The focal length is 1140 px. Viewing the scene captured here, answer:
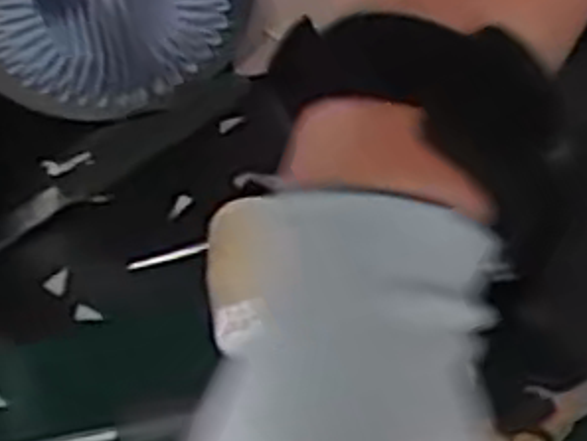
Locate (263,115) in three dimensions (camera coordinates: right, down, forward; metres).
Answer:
(-0.017, -0.060, 0.661)

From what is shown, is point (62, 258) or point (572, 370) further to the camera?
point (62, 258)

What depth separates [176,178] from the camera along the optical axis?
0.64 metres

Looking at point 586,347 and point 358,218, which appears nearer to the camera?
point 358,218

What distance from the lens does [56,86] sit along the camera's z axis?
64.7cm

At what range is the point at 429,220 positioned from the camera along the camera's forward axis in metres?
0.24

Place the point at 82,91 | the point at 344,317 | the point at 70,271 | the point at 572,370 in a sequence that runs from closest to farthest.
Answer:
the point at 344,317 < the point at 572,370 < the point at 70,271 < the point at 82,91

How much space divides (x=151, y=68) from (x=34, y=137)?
0.246 feet

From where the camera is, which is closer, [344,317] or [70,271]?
[344,317]

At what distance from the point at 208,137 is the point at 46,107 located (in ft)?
0.30

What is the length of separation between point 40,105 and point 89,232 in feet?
0.28

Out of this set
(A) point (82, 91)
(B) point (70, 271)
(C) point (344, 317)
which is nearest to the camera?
(C) point (344, 317)

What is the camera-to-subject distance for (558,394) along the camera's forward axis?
0.47 meters

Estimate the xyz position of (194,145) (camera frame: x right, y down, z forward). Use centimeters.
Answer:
(-5.6, -4.3, 65.8)

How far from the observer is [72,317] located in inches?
22.16

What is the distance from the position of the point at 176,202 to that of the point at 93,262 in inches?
2.25

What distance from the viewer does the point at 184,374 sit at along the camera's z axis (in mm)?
501

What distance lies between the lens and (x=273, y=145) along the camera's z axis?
65.2 centimetres

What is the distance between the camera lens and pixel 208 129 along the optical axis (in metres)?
0.66

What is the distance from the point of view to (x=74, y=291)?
1.900 feet

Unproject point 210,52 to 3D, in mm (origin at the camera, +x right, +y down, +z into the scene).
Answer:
(-47, -96, 659)

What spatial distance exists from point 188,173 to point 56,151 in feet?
0.25

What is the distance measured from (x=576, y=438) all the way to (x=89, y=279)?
25.7cm
